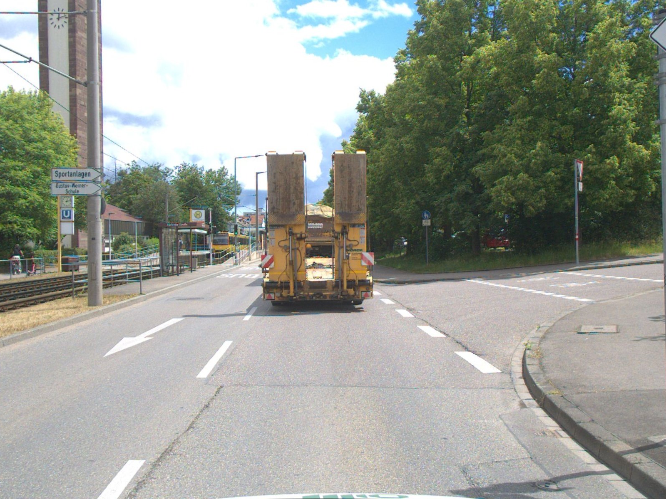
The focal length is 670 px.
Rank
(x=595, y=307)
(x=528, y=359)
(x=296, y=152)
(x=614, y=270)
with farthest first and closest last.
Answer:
(x=614, y=270) → (x=296, y=152) → (x=595, y=307) → (x=528, y=359)

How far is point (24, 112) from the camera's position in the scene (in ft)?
137

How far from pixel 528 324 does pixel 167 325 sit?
6647 mm

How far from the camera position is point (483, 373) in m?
8.09

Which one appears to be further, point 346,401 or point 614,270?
point 614,270

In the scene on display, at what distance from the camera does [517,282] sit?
827 inches

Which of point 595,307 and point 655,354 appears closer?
point 655,354

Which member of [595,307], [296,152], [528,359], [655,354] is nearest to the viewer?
[655,354]

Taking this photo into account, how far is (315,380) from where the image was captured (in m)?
7.66

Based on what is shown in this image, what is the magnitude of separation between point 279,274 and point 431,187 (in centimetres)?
1951

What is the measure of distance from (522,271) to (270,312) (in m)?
13.3

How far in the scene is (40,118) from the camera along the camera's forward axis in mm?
42136

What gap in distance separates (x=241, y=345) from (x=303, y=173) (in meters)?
5.44

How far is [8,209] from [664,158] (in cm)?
3493

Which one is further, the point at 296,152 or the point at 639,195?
the point at 639,195

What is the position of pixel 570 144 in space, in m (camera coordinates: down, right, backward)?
(-4.73, 11.17, -31.86)

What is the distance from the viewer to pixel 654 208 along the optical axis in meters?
31.0

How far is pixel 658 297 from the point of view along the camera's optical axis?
13453mm

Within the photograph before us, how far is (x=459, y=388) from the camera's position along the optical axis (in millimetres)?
7322

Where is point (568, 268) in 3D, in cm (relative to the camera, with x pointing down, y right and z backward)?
(65, 841, -2420)

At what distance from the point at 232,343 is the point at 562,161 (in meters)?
20.1

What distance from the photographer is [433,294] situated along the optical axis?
19.1 m

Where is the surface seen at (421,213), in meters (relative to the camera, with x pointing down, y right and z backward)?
(-1.78, 4.54, -34.49)
